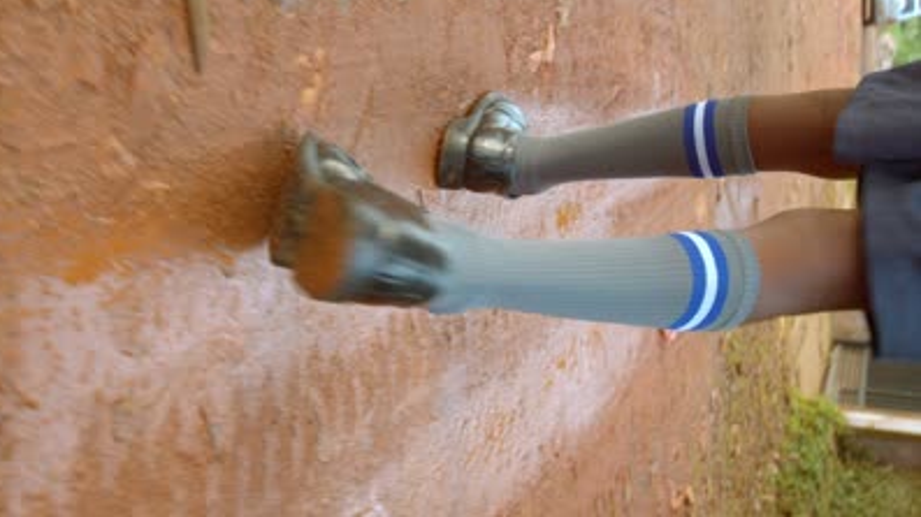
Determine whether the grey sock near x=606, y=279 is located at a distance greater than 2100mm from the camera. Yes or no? no
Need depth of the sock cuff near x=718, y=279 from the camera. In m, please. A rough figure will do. The sock cuff near x=718, y=279 sits about 1.31m away.
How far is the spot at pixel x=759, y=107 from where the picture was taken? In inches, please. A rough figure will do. 62in or so.
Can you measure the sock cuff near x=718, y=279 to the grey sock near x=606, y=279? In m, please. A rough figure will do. Best guess: 0.10m.
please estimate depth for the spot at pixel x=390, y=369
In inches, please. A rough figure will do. 64in.
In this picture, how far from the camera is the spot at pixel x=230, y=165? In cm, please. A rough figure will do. About 137cm from the camera.
